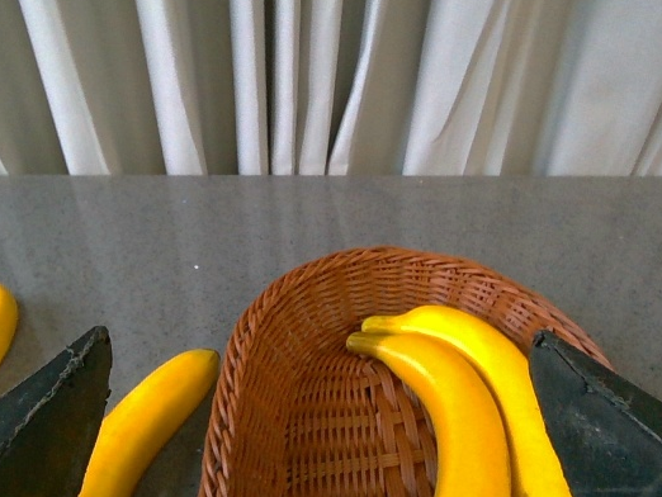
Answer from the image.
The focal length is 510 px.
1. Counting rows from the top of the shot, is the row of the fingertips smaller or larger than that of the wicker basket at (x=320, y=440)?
smaller
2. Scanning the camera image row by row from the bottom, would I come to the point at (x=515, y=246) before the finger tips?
no
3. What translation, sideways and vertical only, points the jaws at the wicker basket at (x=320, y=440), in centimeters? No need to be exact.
right 2; down 21
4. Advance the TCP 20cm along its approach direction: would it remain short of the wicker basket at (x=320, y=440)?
no
